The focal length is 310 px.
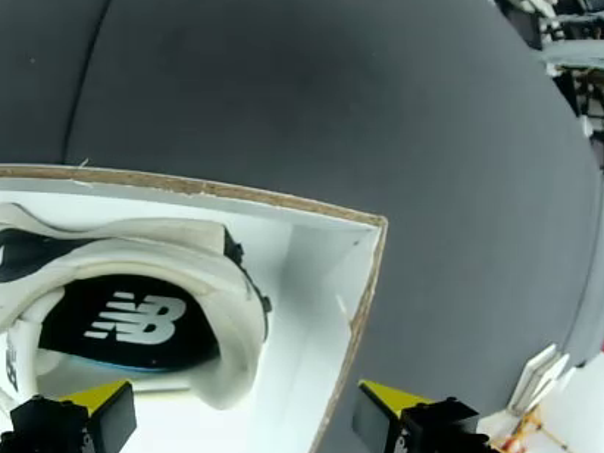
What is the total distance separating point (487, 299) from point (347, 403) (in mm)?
240

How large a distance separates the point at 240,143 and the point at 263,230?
0.211 feet

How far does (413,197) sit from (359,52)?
0.140 meters

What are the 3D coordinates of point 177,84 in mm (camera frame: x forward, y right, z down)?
(187, -81, -101)

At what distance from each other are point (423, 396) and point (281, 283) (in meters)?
0.285

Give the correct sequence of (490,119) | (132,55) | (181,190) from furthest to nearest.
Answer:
(490,119), (132,55), (181,190)

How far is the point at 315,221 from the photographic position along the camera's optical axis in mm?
146

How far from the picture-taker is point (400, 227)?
0.916 feet

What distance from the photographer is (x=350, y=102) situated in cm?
24.0

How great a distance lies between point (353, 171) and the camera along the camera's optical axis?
0.250m

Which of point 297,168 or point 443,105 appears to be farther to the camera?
point 443,105

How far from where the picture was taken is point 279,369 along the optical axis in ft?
0.693

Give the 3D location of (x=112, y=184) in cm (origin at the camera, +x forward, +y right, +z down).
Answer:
(9.5, -6.6, -1.7)

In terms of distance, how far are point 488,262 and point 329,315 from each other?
300 mm

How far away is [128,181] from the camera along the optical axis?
0.097 meters

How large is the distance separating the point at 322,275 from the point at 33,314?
149 millimetres

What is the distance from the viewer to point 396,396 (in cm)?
9.1

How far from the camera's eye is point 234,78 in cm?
20.2

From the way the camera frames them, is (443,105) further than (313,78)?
Yes

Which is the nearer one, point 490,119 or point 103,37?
point 103,37

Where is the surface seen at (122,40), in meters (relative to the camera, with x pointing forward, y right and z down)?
(0.165, -0.117, -0.139)

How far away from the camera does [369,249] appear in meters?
0.144

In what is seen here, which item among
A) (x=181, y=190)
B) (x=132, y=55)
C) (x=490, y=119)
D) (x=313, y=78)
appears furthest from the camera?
(x=490, y=119)
